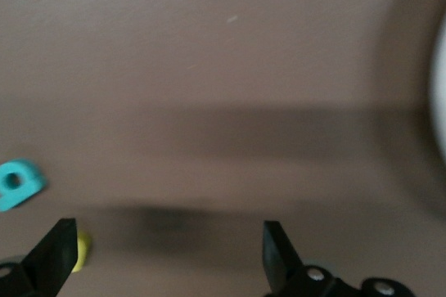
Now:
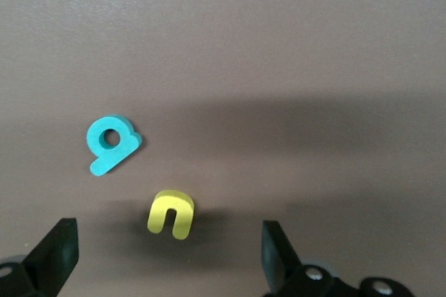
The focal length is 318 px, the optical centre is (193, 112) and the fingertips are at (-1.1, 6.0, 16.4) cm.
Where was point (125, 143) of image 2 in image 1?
[29, 185]
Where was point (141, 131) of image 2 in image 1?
[44, 174]
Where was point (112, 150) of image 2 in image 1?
[16, 190]
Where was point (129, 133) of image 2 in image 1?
[32, 177]
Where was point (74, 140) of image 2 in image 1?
out of view
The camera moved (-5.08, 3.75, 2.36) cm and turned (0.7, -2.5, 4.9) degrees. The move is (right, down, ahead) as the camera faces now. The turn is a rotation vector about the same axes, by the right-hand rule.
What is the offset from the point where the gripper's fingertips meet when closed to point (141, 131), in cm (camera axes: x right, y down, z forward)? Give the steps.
In image 1: (44, 174)
Lens distortion: small
With the camera's turn undone = (44, 174) rotated by (-0.7, 2.5, -4.9) degrees = (66, 189)
Disparity in x = 66 - 141 = -75 px
Pixels from centre = 66 - 193 = -127 px
Depth = (focal length × move right - pixels from centre × move ahead) / disparity = (318 × (-5.08) - (-127) × 2.36) / (-75) = (-1615.44 - (-299.72)) / (-75) = -1315.72 / (-75) = 17.5 cm
Right of the camera = (x - centre x) × depth / focal length = (141 - 193) × 17.5 / 318 = -2.9 cm
Down from the camera = (y - centre y) × depth / focal length = (131 - 112) × 17.5 / 318 = 1.0 cm
Offset = (right, down, depth) - fingertips = (-2.9, 1.0, 17.5) - (-1.1, 6.0, 16.4) = (-1.8, -5.0, 1.1) cm
Between the fingers? no
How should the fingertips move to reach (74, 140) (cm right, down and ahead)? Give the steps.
In image 1: out of view, so can't triangulate
Depth ≈ 17.5 cm
Right of the camera = (x - centre x) × depth / focal length = (74 - 193) × 17.5 / 318 = -6.5 cm
Down from the camera = (y - centre y) × depth / focal length = (140 - 112) × 17.5 / 318 = 1.5 cm
Offset = (right, down, depth) - fingertips = (-6.5, 1.5, 17.5) - (-1.1, 6.0, 16.4) = (-5.4, -4.5, 1.1) cm
Between the fingers? no
